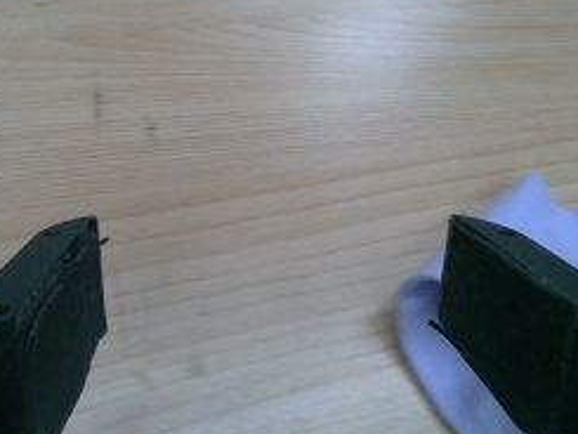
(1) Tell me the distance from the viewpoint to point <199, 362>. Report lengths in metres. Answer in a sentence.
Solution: Point <199, 362> is at a depth of 0.16 metres.
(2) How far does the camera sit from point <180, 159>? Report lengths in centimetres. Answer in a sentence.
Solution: Point <180, 159> appears at a camera distance of 20 centimetres.
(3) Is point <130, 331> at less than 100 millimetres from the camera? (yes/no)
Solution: no
